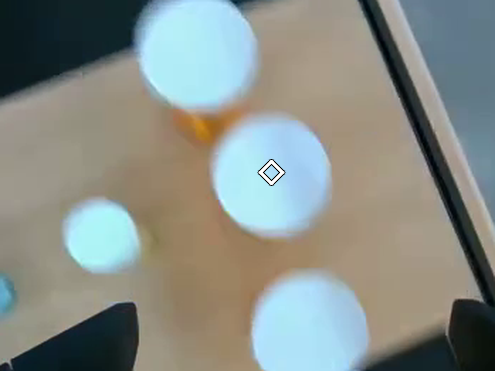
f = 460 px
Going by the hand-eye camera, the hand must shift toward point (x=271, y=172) up.
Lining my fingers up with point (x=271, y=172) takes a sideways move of 0.7 cm to the left.
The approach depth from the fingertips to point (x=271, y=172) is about 8.0 cm.
